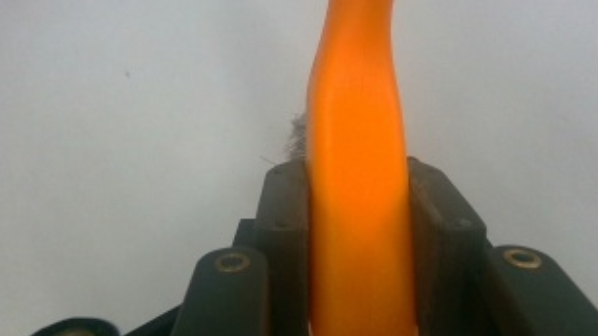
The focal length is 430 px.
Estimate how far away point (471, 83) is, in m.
0.195
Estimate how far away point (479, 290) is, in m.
0.075
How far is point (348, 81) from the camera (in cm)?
8.1
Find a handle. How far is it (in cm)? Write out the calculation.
Location: (360, 114)
Opposite edges: (311, 201), (409, 201)
Span in pixels = 409 − 311 = 98 px
Actual span ≈ 2.0 cm
Distance = focal length × actual span / span in pixels = 430 × 2.0 / 98 = 8.8 cm
